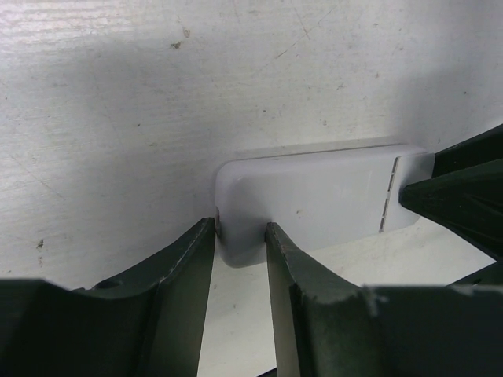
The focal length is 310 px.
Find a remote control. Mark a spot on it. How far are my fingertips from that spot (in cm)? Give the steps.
Where the fingertips would meet: at (239, 227), depth ≈ 14.9 cm
Remote control: at (314, 196), depth ≈ 15.5 cm
Forward = object depth - fingertip depth = 15.5 - 14.9 = 0.6 cm
Right of the fingertips ≈ 3.7 cm
Down from the fingertips ≈ -1.5 cm
Distance = √(forward² + right² + down²) = √(0.6² + 3.7² + (-1.5)²) = 4.0 cm
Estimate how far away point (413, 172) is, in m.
0.180
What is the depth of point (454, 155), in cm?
18.1
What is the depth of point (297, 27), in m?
0.138
